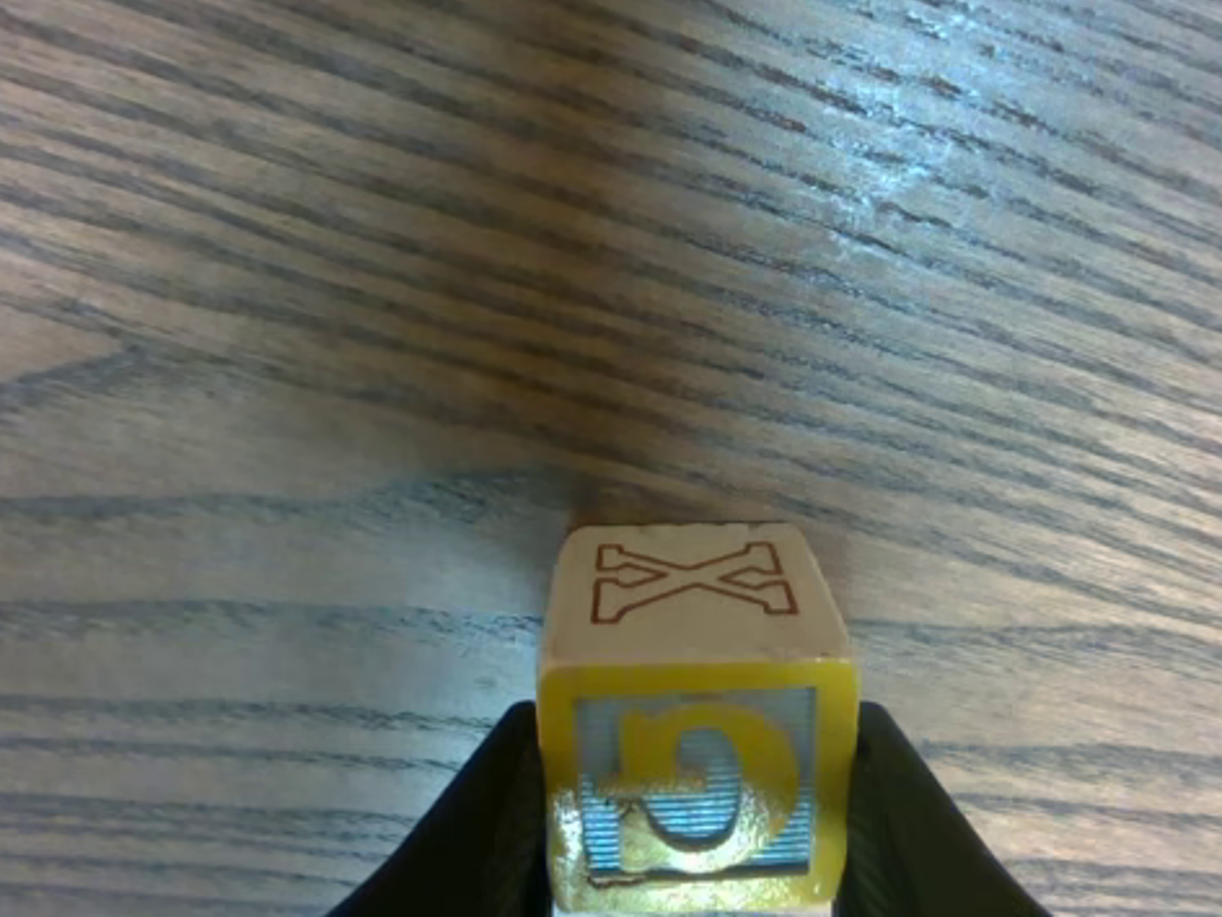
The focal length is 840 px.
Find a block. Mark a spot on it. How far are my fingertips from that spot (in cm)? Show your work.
Where the fingertips would meet: pixel (675, 751), depth ≈ 9.5 cm
Block: pixel (695, 682), depth ≈ 7.8 cm
Forward = object depth - fingertip depth = 7.8 - 9.5 = -1.7 cm
Right of the fingertips ≈ 0.2 cm
Down from the fingertips ≈ -1.2 cm
Straight-line distance = √(forward² + right² + down²) = √((-1.7)² + 0.2² + (-1.2)²) = 2.1 cm
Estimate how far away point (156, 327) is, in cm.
9.5
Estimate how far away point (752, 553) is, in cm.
9.8
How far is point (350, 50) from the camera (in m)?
0.087
